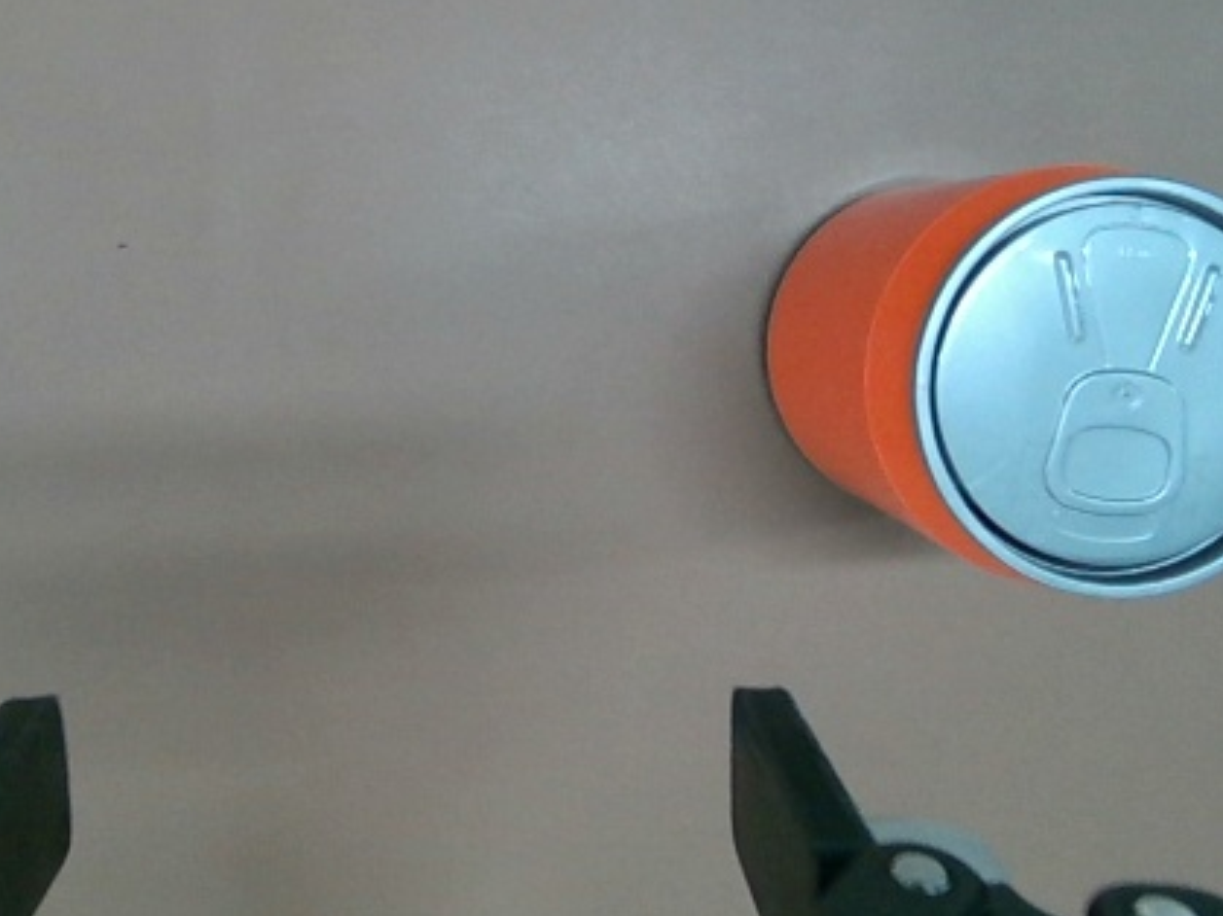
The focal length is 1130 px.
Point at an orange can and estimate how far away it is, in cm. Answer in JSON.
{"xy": [1066, 369], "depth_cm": 43.8}
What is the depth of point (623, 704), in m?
0.656
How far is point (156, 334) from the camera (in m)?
0.648
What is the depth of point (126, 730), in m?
0.660
